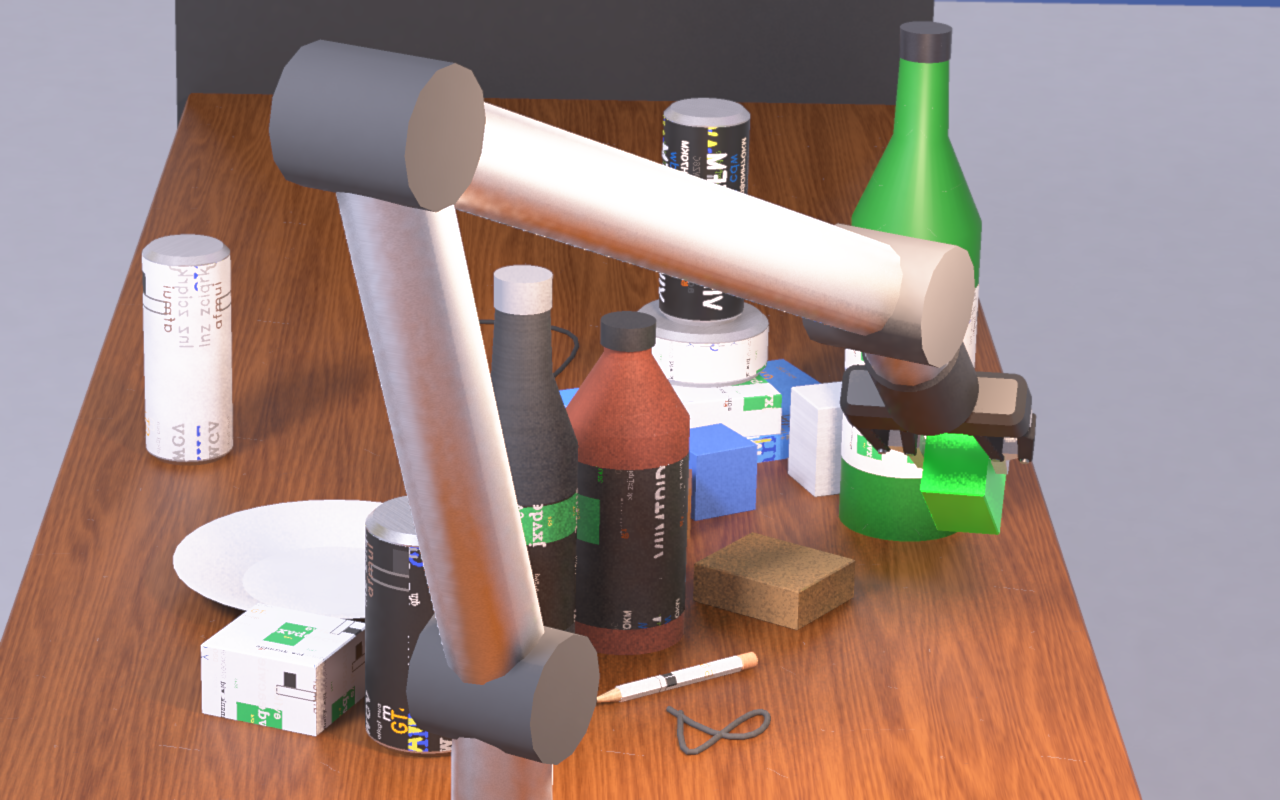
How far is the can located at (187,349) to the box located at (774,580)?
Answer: 0.42m
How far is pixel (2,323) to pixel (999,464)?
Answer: 3.10m
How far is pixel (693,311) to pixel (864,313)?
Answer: 0.61m
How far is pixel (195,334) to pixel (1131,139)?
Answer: 3.75m
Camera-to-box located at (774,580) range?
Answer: 2.14m
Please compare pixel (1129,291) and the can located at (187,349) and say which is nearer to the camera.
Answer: the can located at (187,349)
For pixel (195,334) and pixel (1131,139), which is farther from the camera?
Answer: pixel (1131,139)
